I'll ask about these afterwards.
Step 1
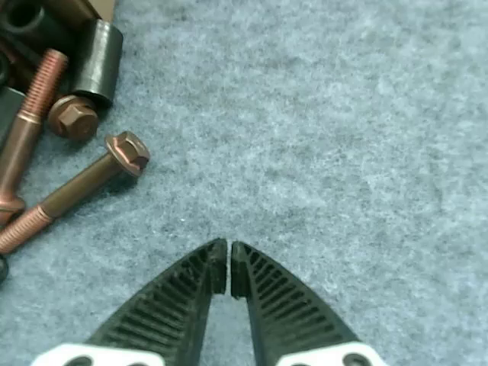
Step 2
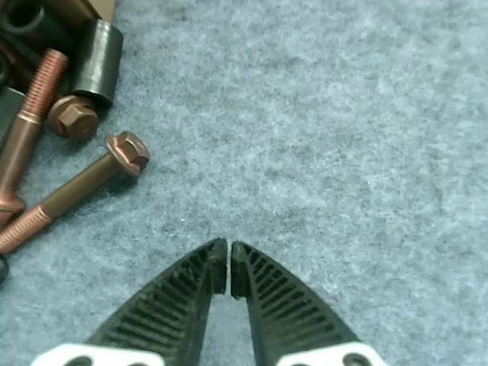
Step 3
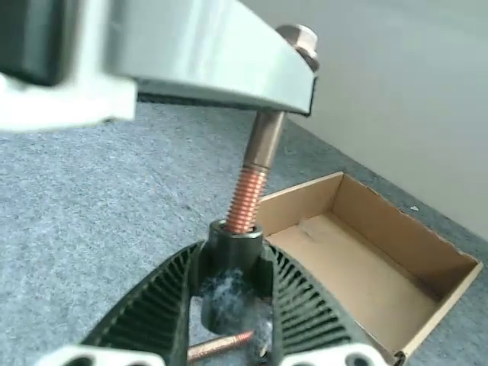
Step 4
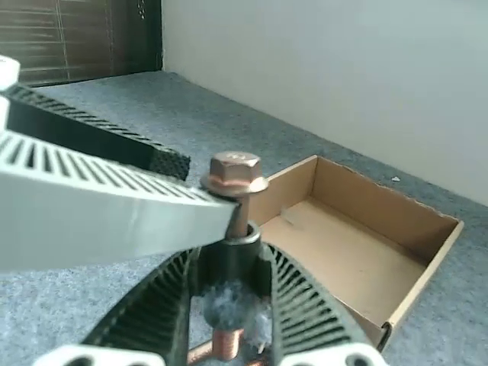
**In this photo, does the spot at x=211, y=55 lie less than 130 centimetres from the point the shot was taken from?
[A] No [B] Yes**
[B] Yes

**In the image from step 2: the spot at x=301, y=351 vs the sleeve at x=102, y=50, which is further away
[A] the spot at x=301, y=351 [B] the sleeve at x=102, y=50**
[B] the sleeve at x=102, y=50

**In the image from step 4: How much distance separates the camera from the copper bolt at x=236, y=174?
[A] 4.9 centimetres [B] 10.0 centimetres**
[B] 10.0 centimetres

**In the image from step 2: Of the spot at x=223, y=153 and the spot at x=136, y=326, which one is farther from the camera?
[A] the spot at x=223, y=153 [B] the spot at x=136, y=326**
[A] the spot at x=223, y=153

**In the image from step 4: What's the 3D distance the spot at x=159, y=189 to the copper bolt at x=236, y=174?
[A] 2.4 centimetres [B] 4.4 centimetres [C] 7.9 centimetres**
[A] 2.4 centimetres

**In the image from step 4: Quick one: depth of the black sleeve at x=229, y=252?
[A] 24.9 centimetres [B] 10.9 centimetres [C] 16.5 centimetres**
[B] 10.9 centimetres

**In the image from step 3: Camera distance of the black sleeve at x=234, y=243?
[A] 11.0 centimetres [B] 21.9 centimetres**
[A] 11.0 centimetres

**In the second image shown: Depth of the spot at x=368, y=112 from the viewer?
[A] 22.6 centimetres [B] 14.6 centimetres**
[B] 14.6 centimetres

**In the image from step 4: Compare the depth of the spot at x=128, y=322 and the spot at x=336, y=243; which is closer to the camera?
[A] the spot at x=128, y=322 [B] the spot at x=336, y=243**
[A] the spot at x=128, y=322

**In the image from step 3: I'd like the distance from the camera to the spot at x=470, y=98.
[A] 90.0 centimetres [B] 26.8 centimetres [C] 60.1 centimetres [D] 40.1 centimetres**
[D] 40.1 centimetres

